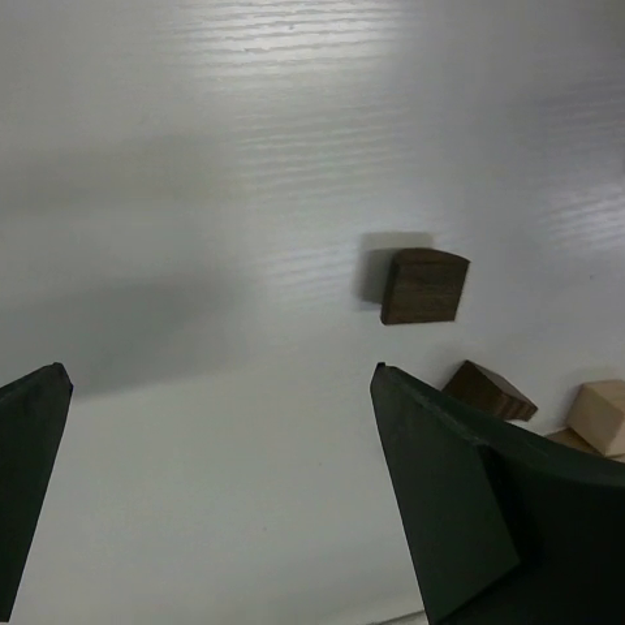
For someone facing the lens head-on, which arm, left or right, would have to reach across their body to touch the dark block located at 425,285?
Right.
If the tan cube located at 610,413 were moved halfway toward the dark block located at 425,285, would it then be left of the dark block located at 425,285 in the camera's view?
No.
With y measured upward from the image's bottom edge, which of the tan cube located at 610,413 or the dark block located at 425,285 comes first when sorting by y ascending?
The tan cube.
